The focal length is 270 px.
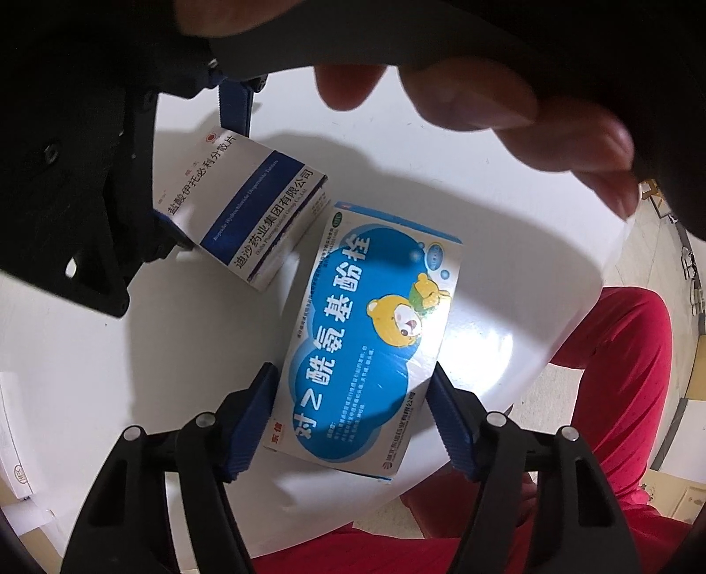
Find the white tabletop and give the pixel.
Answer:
(508,247)

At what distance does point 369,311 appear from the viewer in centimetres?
10.3

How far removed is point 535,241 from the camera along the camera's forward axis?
0.139 metres

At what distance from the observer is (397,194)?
5.41 inches

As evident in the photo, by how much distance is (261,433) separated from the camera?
88 millimetres

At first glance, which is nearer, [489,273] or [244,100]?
[244,100]

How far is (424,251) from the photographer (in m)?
0.107

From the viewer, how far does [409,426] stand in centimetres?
9.9

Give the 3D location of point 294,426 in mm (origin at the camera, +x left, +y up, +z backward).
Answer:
(23, -51, -98)

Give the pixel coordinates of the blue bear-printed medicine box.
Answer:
[366, 336]

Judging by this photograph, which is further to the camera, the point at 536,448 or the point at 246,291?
the point at 246,291

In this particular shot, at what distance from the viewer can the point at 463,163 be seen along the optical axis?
0.468 feet

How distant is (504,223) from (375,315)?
10.3 cm

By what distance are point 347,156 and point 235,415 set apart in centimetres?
13.9

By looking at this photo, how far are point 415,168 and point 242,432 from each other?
0.152 metres

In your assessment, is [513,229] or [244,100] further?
[513,229]

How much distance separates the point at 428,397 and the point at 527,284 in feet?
0.302

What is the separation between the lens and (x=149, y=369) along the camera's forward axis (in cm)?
11.9

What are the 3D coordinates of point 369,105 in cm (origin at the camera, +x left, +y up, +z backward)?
(-1.2, 12.6, -14.6)
